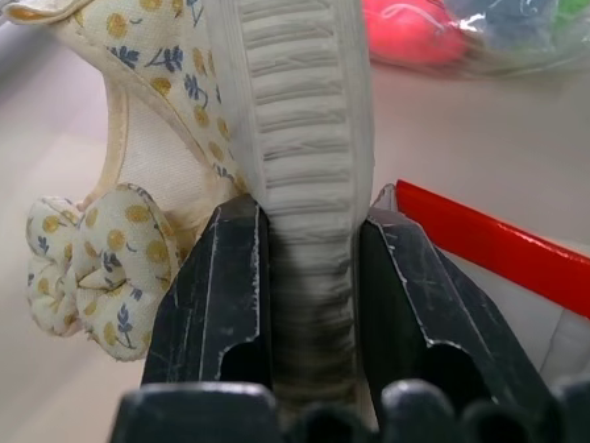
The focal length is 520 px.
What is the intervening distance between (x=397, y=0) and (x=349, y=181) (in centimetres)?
30.5

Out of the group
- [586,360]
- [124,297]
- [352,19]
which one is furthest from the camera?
[586,360]

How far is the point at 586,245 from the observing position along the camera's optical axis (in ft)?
0.793

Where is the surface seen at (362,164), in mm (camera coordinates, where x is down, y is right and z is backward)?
(-9, 11, -83)

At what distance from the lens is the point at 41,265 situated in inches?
5.30

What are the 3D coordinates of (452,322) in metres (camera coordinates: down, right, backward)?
(0.012, 0.019, -0.066)

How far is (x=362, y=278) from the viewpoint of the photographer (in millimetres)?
84

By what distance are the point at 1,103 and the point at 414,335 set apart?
429mm

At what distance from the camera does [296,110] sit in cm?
8.2

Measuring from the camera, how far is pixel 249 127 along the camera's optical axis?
0.084 m

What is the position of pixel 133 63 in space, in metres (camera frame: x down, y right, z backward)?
(-0.033, -0.033, -0.105)

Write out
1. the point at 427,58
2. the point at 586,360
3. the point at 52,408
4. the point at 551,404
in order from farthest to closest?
the point at 427,58, the point at 52,408, the point at 586,360, the point at 551,404

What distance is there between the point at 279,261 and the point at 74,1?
67 mm

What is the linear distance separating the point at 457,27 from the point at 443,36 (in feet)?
0.035

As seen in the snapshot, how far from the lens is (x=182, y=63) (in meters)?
0.101

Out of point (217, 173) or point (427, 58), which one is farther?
point (427, 58)

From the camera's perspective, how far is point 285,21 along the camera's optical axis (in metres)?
0.081

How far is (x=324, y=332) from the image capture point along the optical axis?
0.289 feet

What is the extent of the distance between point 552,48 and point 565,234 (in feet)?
0.512

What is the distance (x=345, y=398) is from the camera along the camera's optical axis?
0.298 feet

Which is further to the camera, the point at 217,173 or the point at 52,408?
the point at 52,408

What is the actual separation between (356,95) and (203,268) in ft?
0.118

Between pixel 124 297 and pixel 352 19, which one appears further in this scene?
pixel 124 297
